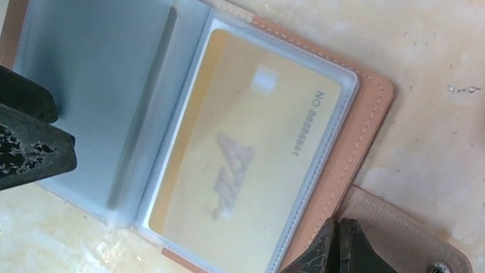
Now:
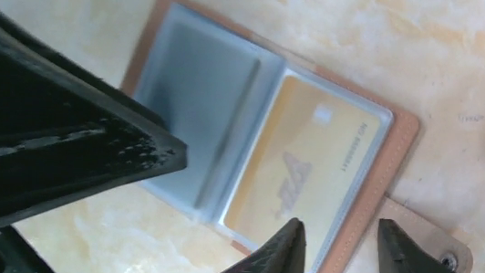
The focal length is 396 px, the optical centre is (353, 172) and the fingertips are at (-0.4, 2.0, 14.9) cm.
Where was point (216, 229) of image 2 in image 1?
[141, 234]
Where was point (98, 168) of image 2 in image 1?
out of view
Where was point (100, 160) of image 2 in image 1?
out of view
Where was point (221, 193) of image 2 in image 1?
[143, 187]
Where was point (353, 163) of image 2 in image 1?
[308, 146]
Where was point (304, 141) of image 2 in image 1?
[242, 116]
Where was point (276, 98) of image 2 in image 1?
[202, 59]
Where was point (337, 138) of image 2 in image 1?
[286, 112]
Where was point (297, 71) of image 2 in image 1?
[229, 23]
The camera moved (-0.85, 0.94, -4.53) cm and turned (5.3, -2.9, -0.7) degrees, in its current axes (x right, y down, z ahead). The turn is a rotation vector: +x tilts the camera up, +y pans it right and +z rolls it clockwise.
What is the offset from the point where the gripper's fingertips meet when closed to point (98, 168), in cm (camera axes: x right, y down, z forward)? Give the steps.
In image 1: out of view, so can't triangulate
Depth by eye ≈ 15.2 cm
Right of the camera = (x - centre x) × depth / focal length = (98 - 353) × 15.2 / 396 = -9.8 cm
Down from the camera = (y - centre y) × depth / focal length = (168 - 172) × 15.2 / 396 = -0.2 cm
Offset = (right, down, depth) - fingertips = (-9.8, -0.2, 15.2) - (-0.4, 2.0, 14.9) = (-9.4, -2.2, 0.3) cm
Between the fingers? no
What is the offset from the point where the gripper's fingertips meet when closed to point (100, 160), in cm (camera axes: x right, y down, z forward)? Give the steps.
In image 1: out of view, so can't triangulate
Depth by eye ≈ 15.2 cm
Right of the camera = (x - centre x) × depth / focal length = (100 - 353) × 15.2 / 396 = -9.7 cm
Down from the camera = (y - centre y) × depth / focal length = (160 - 172) × 15.2 / 396 = -0.5 cm
Offset = (right, down, depth) - fingertips = (-9.7, -0.5, 15.2) - (-0.4, 2.0, 14.9) = (-9.3, -2.5, 0.3) cm
Between the fingers? no
